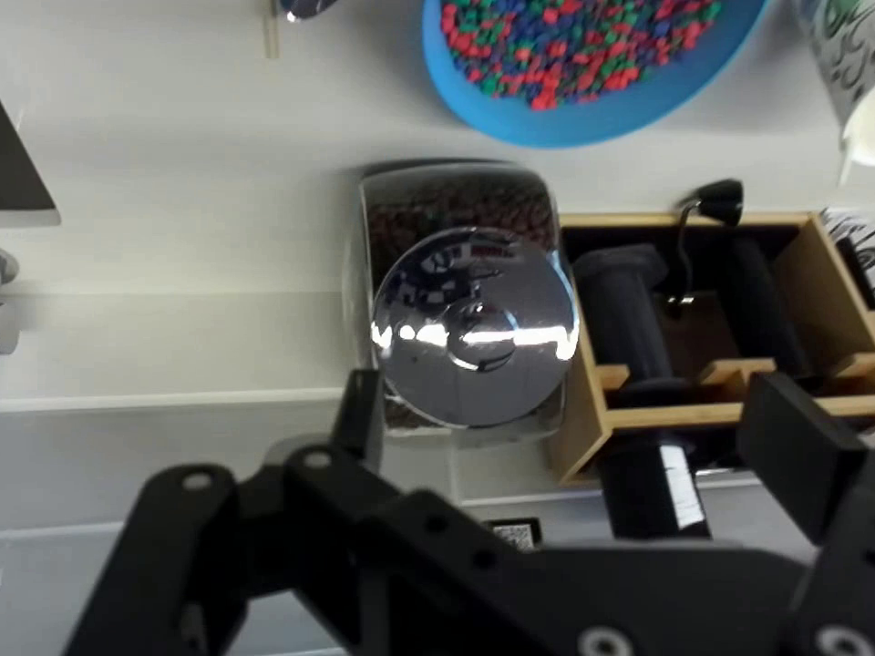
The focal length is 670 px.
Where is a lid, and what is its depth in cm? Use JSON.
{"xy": [476, 317], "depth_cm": 39.6}
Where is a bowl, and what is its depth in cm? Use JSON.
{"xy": [569, 126], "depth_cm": 40.8}
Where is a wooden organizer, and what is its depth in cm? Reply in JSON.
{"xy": [852, 335], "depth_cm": 55.9}
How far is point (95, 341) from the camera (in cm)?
56.6
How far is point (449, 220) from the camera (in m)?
0.425
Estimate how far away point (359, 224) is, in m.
0.432
